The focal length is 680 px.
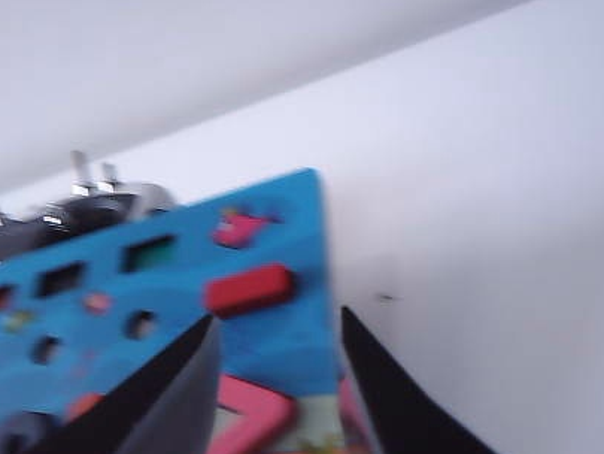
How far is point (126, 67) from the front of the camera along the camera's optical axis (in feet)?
1.92

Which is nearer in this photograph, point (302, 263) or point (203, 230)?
point (302, 263)

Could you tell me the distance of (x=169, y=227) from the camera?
11.26 inches

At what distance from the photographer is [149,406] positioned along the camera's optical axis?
0.10m

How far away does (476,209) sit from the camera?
1.047 feet

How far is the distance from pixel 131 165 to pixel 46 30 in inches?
5.05

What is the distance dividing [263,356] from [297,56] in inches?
15.07

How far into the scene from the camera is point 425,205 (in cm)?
34.1

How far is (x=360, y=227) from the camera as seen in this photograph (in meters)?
0.35

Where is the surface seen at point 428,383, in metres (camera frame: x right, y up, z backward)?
(0.046, -0.057, -0.248)

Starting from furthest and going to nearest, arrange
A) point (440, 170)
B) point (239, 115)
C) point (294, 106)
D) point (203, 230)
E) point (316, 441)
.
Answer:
point (239, 115) → point (294, 106) → point (440, 170) → point (203, 230) → point (316, 441)

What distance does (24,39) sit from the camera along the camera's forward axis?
572 mm

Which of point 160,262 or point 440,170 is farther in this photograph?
point 440,170

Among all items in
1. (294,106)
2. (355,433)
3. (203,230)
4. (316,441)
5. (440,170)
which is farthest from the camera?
(294,106)

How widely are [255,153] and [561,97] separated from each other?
0.710ft

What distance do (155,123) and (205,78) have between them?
0.225 ft

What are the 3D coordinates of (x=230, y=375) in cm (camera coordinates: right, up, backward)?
(-2.4, -5.0, -22.9)

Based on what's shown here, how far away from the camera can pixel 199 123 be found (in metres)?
0.60

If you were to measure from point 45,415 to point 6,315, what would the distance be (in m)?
0.07

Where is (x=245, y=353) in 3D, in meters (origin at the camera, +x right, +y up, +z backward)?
(-0.019, -0.043, -0.235)

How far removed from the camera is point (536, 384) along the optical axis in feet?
0.75

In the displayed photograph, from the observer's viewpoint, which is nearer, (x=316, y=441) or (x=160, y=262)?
(x=316, y=441)

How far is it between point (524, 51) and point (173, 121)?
0.32 meters
